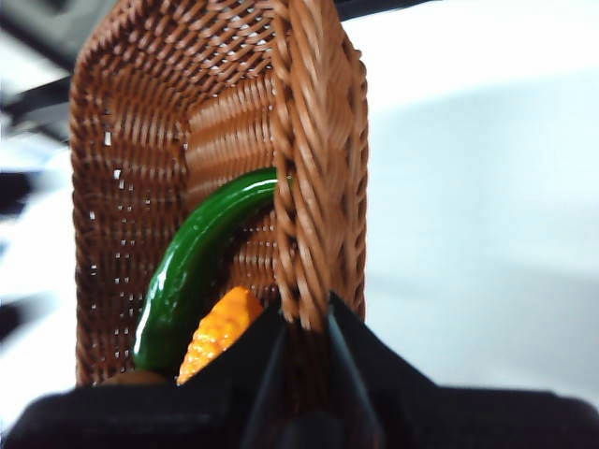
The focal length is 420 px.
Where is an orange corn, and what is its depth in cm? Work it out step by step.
Pixel: (220, 331)
Opposite edges: (179, 373), (252, 293)
Size in pixels = sqrt((252 - 179)^2 + (373 - 293)^2) = 108 px
Physical size ≈ 4.7 cm
Depth = focal length * physical size / size in pixels = 420 * 4.7 / 108 = 18.3 cm
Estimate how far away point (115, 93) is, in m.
0.245
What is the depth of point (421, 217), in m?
0.348
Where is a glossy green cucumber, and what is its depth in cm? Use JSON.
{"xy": [192, 271], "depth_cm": 20.9}
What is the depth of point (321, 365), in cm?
11.1
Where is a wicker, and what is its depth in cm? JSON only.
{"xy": [304, 323], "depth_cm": 11.1}
